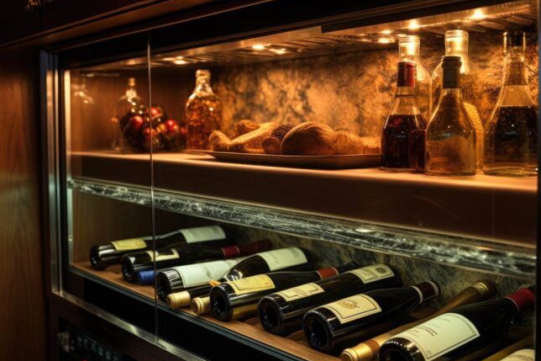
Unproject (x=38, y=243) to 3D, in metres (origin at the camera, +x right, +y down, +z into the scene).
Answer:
(-0.69, 0.19, 1.74)

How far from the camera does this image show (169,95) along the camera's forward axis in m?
1.29

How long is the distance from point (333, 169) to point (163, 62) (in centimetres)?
49

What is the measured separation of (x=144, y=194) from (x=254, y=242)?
303mm

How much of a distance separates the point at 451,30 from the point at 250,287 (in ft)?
1.98

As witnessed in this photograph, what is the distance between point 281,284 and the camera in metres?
1.21

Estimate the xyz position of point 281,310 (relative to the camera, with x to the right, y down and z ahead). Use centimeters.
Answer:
(2, 23, 104)

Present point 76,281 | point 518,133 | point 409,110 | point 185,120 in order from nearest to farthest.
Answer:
point 518,133 → point 409,110 → point 185,120 → point 76,281

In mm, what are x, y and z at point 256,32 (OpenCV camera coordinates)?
(-24, -251, 985)

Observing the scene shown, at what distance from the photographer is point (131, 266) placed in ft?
4.63

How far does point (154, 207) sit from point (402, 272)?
547mm

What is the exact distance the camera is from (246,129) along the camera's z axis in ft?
4.11

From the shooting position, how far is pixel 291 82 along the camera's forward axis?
137 centimetres

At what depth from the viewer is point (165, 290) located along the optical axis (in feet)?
4.15

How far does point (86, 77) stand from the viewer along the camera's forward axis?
5.14ft

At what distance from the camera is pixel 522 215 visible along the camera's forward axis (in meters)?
0.63

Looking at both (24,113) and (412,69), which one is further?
(24,113)

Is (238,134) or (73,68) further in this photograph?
(73,68)

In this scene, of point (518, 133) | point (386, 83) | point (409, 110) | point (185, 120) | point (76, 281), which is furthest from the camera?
point (76, 281)

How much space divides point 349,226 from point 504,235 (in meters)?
0.25

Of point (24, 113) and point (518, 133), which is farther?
point (24, 113)

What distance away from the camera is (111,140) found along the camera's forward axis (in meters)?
1.58

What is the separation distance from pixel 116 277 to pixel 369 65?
0.82m
